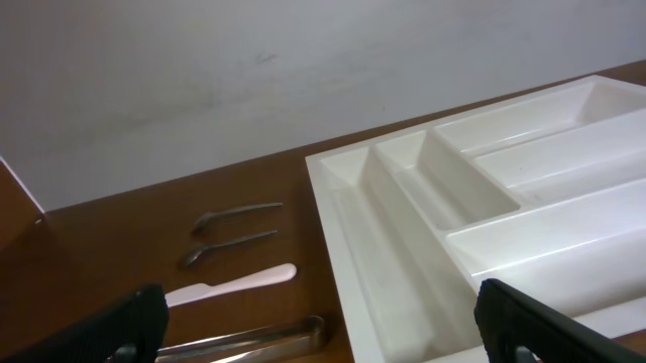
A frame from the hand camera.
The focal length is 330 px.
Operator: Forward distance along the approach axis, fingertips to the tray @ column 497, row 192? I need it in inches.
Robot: About 8.0 inches.
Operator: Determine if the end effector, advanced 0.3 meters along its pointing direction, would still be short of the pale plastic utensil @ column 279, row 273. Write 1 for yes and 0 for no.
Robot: 0
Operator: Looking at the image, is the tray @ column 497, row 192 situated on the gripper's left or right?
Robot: Right.
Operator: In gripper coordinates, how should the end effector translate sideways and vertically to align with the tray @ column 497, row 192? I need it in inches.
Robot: Right by 6.4 inches, down by 2.8 inches.
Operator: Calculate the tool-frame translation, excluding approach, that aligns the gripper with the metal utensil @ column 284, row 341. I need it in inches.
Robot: Left by 1.3 inches, down by 6.5 inches.
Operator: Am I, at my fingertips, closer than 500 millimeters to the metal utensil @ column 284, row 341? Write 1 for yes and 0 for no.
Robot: 1
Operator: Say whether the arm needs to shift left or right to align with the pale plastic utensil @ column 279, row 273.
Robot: Left.
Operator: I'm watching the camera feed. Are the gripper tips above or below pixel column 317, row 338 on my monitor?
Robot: Above.
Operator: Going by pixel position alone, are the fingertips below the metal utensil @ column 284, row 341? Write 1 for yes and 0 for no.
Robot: 0.
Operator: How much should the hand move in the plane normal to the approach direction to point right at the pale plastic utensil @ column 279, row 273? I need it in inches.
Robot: Left by 1.9 inches, down by 6.5 inches.
